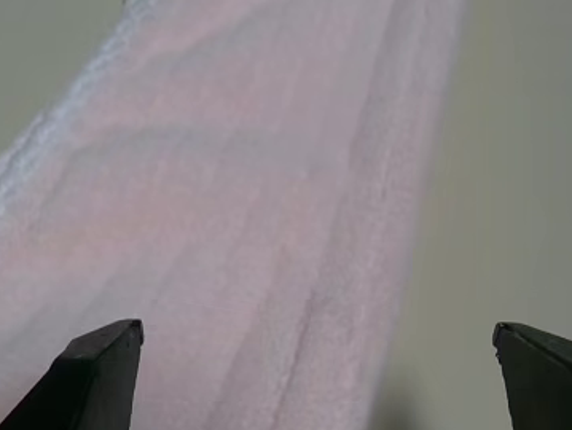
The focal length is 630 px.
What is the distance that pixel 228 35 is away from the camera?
22.7 cm

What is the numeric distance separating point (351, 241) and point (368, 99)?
2.28 inches

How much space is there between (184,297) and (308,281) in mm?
34

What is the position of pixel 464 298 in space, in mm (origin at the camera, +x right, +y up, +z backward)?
(51, -24, -179)

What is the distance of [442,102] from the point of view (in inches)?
8.98

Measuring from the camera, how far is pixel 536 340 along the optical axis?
0.11m

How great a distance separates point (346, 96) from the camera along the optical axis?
216 millimetres

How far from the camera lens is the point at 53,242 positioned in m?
0.16

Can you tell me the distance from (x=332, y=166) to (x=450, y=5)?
105 mm

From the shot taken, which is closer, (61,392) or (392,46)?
(61,392)

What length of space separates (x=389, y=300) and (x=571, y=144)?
10.1cm

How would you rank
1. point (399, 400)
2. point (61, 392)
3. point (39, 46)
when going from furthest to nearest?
point (39, 46)
point (399, 400)
point (61, 392)

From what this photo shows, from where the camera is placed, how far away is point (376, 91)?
22.0cm

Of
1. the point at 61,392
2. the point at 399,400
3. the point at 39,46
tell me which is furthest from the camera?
the point at 39,46

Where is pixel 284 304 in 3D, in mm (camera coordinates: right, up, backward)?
(0, -24, -165)

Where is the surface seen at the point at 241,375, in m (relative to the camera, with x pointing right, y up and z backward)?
(-0.011, -0.039, -0.151)

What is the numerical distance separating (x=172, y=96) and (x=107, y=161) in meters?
0.04

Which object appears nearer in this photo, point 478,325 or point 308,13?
point 478,325

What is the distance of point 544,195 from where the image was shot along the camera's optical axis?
209mm

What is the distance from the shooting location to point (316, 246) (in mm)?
178

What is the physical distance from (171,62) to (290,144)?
52 mm

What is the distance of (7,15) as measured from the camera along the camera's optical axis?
0.23 meters
